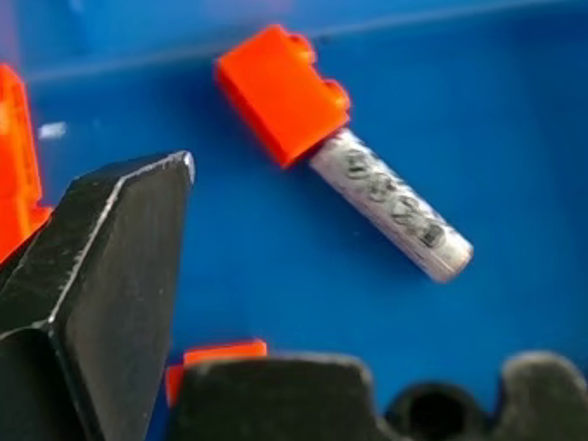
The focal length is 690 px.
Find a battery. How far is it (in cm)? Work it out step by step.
Position in the image: (391, 206)
Opposite edges: (323, 142), (460, 272)
Size in the image = √((460 - 323)² + (272 - 142)²) = 189 px
Actual size ≈ 4.6 cm
Depth = focal length × actual size / size in the image = 690 × 4.6 / 189 = 16.8 cm
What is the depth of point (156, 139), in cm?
17.4
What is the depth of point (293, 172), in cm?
17.7
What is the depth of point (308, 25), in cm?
17.7
